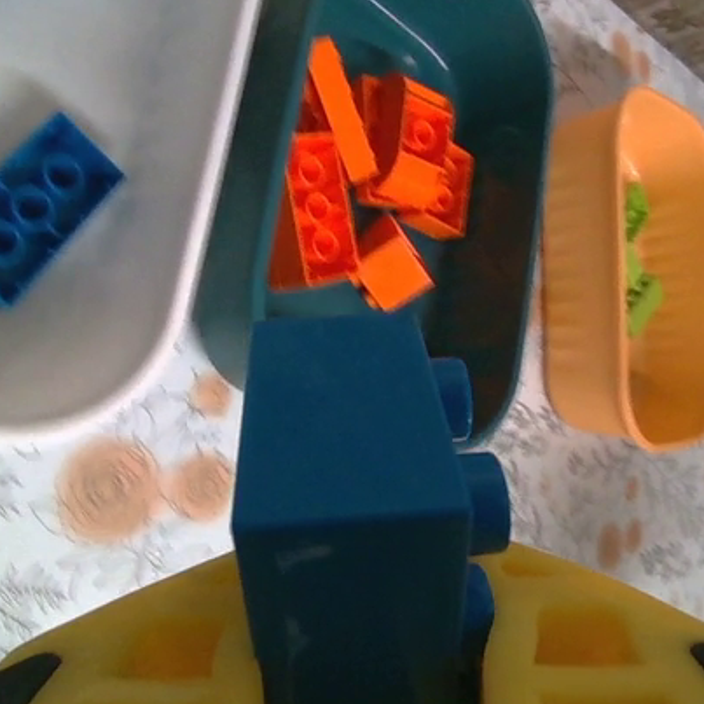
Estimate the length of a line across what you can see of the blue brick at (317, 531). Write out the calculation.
Physical size ≈ 1.9 cm
Edge pixels: (235, 536), (468, 524)
Apparent size = √((468 - 235)² + (536 - 524)²) = 233 px
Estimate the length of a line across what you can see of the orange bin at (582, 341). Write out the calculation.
Physical size ≈ 22.9 cm
Edge pixels: (633, 84), (633, 441)
Apparent size = 441 - 84 = 357 px
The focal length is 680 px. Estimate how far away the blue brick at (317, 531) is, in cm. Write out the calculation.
Distance from the camera = focal length × physical size / apparent size = 680 × 1.9 / 233 = 5.5 cm
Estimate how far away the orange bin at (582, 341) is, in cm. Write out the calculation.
Distance from the camera = focal length × physical size / apparent size = 680 × 22.9 / 357 = 43.6 cm
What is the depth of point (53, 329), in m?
0.24
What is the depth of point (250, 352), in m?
0.07
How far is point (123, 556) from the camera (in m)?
0.27
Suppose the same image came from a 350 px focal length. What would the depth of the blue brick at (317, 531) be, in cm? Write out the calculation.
Distance from the camera = focal length × physical size / apparent size = 350 × 1.9 / 233 = 2.9 cm
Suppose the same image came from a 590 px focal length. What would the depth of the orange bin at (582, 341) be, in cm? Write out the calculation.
Distance from the camera = focal length × physical size / apparent size = 590 × 22.9 / 357 = 37.8 cm
